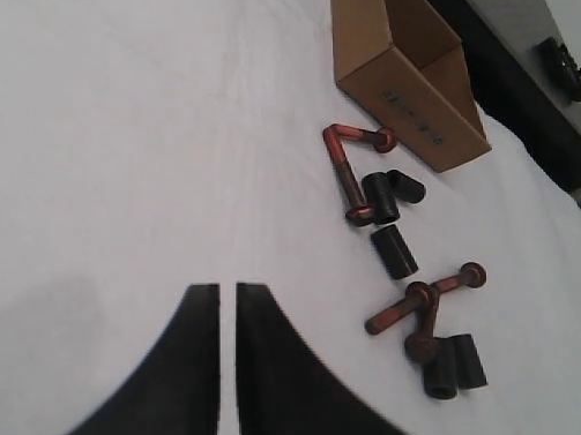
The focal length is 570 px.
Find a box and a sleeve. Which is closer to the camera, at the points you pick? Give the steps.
Box: at (406, 96), depth ≈ 46.1 cm
Sleeve: at (394, 252), depth ≈ 38.3 cm
Compare the depths: 38.3 < 46.1
Answer: sleeve
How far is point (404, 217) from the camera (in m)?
0.445
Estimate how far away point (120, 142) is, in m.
0.272
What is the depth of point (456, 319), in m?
0.430
